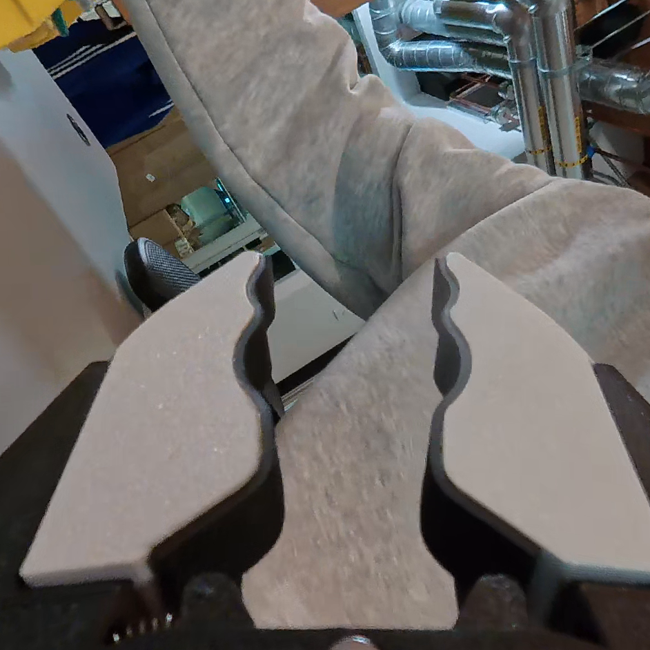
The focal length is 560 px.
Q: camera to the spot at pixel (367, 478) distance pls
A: Looks like 0.297 m.
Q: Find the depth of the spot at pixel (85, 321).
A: I'd say 0.266 m.
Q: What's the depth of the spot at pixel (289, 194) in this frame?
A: Maybe 0.461 m.
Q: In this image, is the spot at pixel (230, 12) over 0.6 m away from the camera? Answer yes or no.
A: no
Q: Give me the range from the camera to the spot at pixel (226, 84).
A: Around 0.414 m.
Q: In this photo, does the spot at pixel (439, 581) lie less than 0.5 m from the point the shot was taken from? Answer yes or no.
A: yes
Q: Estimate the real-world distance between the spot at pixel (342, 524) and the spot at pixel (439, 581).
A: Close to 0.053 m.
